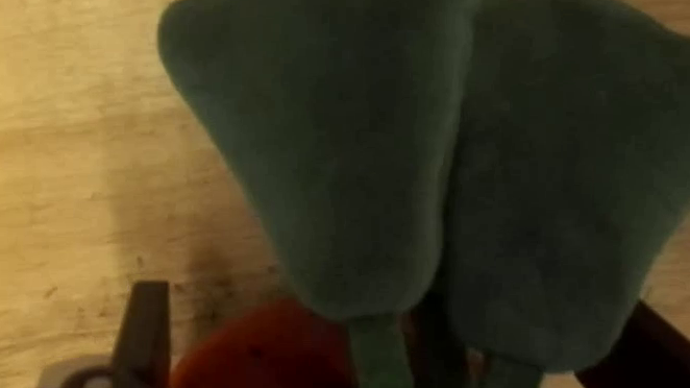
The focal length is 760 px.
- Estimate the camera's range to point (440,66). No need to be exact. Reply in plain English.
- Point (440,66) sits 13 cm from the camera.
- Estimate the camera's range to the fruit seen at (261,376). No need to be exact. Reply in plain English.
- The fruit seen at (261,376) sits 16 cm from the camera.
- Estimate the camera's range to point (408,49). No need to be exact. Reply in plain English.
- Point (408,49) sits 13 cm from the camera.
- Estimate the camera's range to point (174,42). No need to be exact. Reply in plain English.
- Point (174,42) sits 14 cm from the camera.
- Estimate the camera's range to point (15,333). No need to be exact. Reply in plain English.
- Point (15,333) sits 20 cm from the camera.
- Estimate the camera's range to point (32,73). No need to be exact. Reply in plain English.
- Point (32,73) sits 19 cm from the camera.
